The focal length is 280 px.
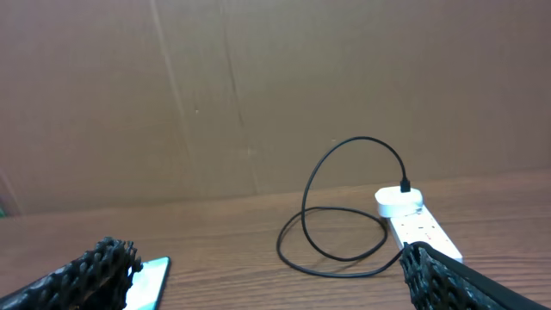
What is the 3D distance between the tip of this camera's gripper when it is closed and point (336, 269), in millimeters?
338

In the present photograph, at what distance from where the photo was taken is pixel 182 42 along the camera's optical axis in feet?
1.95

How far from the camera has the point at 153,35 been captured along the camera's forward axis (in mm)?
600

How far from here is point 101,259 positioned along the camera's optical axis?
7.7 cm

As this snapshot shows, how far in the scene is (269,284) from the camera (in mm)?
388

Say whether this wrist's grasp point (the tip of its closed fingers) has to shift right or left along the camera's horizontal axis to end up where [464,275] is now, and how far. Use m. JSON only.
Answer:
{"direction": "right", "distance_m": 0.048}

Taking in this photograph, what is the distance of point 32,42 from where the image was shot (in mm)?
654

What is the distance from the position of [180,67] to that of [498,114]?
2.166ft

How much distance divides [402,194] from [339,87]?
0.818 feet

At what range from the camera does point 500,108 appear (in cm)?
53.8

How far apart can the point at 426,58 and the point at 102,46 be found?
2.259ft

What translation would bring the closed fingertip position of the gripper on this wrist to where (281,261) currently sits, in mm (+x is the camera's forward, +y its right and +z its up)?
(336, 13, -131)

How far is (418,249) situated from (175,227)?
578 mm

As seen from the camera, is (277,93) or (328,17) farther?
(277,93)

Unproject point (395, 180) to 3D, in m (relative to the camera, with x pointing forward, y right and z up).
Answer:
(0.619, 0.272, -0.059)

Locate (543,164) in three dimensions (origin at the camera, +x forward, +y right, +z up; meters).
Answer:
(0.558, 0.545, -0.021)

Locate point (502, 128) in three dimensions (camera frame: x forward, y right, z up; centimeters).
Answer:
(54.9, 45.5, 5.0)

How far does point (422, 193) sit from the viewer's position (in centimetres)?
54.8

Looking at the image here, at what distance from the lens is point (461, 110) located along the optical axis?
0.55 meters

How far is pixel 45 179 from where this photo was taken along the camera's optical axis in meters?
0.79

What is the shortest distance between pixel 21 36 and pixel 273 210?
717 millimetres

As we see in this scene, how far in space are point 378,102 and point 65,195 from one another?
0.87 m

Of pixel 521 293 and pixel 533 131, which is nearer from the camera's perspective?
pixel 521 293

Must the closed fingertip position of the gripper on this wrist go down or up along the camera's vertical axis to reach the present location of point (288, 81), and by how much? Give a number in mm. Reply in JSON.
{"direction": "up", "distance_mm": 186}

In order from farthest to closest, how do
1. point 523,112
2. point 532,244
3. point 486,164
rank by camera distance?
point 486,164 → point 523,112 → point 532,244

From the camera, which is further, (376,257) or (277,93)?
(277,93)

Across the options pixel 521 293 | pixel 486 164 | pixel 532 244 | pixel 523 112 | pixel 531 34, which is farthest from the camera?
pixel 486 164
